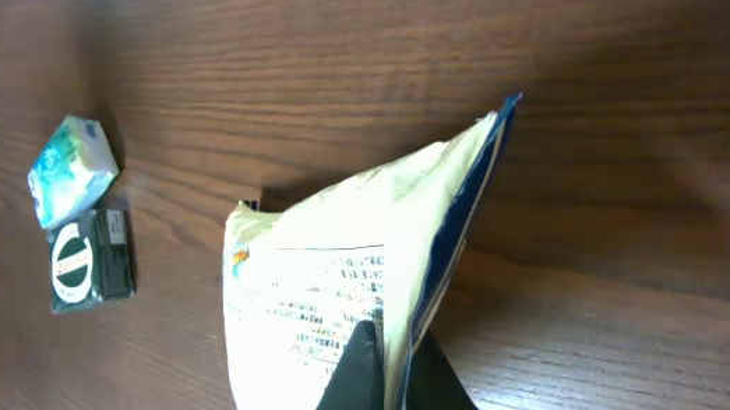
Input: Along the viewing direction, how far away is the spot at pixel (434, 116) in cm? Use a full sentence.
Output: The z-distance from the camera to the spot at pixel (434, 116) is 21.0 cm.
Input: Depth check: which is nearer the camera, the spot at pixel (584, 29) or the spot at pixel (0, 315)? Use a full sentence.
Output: Of the spot at pixel (584, 29) and the spot at pixel (0, 315), the lower depth value goes to the spot at pixel (584, 29).
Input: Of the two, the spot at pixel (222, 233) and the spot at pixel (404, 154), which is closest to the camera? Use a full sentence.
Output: Out of the spot at pixel (222, 233) and the spot at pixel (404, 154), closest to the camera is the spot at pixel (404, 154).
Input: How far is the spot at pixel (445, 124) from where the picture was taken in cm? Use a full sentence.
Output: The estimated depth of the spot at pixel (445, 124) from the camera is 20.7 cm.
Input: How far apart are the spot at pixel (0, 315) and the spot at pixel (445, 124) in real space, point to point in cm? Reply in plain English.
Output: Straight-line distance, the spot at pixel (0, 315) to the spot at pixel (445, 124): 45.9 cm.
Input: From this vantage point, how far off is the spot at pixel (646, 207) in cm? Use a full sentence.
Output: The spot at pixel (646, 207) appears at a camera distance of 16.5 cm.
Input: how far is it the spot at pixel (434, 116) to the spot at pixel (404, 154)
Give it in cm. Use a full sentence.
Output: In the real scene, the spot at pixel (434, 116) and the spot at pixel (404, 154) are separated by 2.3 cm, point to point.
